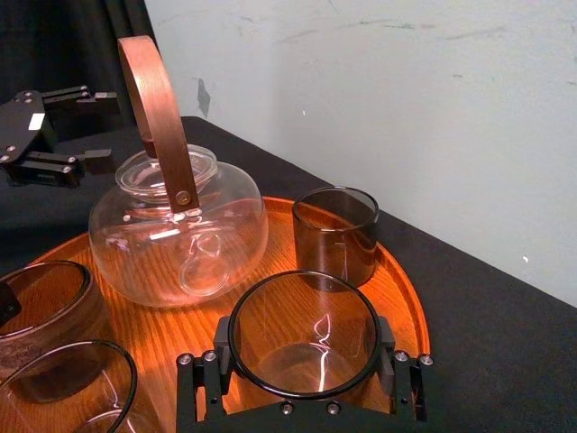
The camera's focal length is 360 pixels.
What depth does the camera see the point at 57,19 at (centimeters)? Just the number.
86.7
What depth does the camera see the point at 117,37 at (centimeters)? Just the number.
92.1
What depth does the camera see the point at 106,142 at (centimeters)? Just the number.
75.0
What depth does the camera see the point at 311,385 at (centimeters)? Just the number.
18.6
